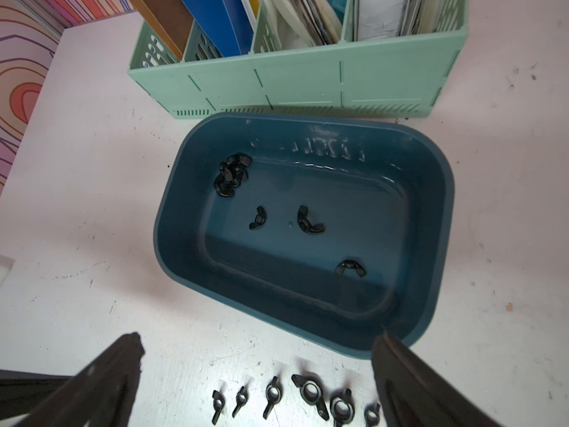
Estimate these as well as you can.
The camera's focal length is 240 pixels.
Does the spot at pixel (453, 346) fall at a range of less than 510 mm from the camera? Yes
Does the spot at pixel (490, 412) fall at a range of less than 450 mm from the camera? Yes
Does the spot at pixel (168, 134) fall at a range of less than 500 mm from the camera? Yes
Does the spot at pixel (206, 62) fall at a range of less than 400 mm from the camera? Yes
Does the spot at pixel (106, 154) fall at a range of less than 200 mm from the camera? No
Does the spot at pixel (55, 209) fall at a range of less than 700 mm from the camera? Yes
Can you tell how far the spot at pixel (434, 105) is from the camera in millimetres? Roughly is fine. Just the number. 243
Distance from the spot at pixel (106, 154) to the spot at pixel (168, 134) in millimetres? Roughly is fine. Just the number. 124
